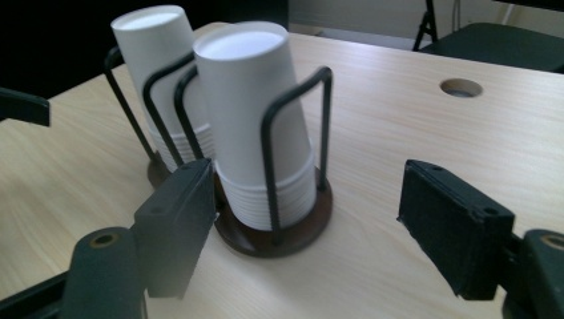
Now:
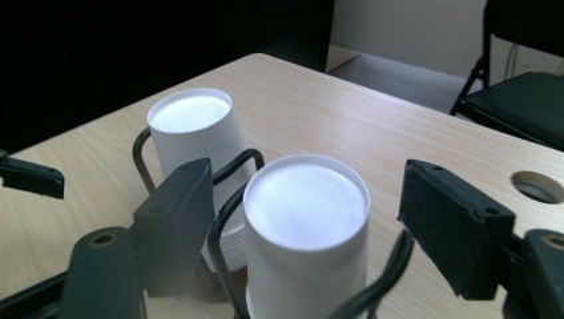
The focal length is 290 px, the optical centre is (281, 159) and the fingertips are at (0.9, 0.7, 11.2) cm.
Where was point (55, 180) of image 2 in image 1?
[41, 104]
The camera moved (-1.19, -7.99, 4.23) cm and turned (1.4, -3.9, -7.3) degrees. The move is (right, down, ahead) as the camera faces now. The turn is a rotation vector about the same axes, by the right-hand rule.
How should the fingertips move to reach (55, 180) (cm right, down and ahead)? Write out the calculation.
Match in image 1: (41, 104)
Lens distortion: small
Without the rotation = (41, 104) rotated by (-1.4, 3.9, 7.3) degrees = (81, 87)
Disparity in y = 87 − 180 = -93 px
Pixels from centre = 87 − 159 = -72 px
Depth = (focal length × move down − pixels from centre × move ahead) / disparity = (290 × (-7.99) − (-72) × 4.23) / (-93) = (-2317.1 − (-304.56)) / (-93) = -2012.54 / (-93) = 21.6 cm
Right of the camera ≈ -17.0 cm
Down from the camera ≈ 1.6 cm
From the fingertips = (right, down, depth) − fingertips = (-17.0, 1.6, 21.6) − (0.9, 0.7, 11.2) = (-17.9, 0.9, 10.4) cm
Between the fingers? no
